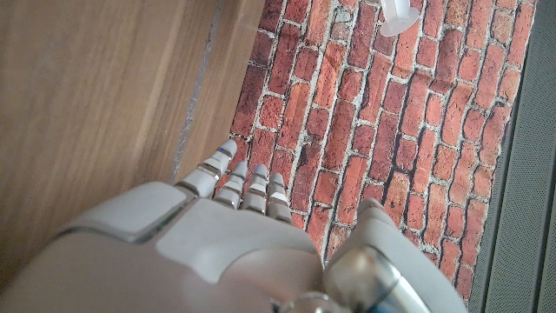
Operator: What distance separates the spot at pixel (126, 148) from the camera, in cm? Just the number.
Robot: 16.0
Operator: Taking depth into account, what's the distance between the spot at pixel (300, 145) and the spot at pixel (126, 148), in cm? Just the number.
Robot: 43.6
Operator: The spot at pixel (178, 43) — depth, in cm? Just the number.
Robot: 19.3
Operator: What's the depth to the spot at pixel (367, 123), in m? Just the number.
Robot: 0.568
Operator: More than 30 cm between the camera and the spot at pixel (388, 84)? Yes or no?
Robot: Yes
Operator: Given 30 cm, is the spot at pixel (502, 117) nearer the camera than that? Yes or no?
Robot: No
